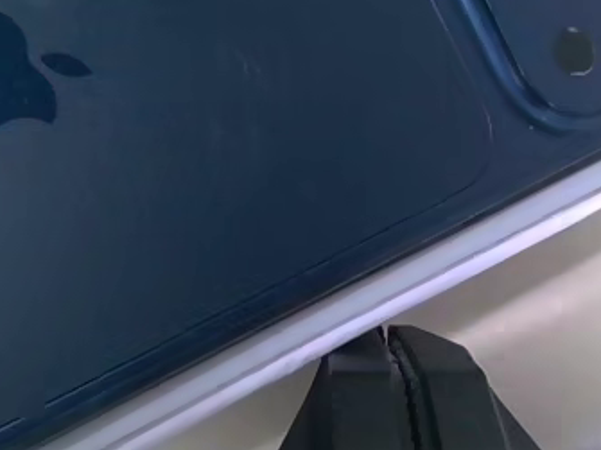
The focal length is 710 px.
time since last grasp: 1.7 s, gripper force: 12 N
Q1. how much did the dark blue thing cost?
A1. can't tell from a photo

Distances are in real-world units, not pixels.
Q2. how far between the spot at pixel (139, 275) and the spot at pixel (424, 190)
Round it.
A2. About 3 cm

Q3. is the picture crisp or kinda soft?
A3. kinda soft and blurry

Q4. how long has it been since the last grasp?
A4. it's been 1.7 seconds since the last grasp.

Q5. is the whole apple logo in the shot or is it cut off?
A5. it's cut off by the left edge of the photo.

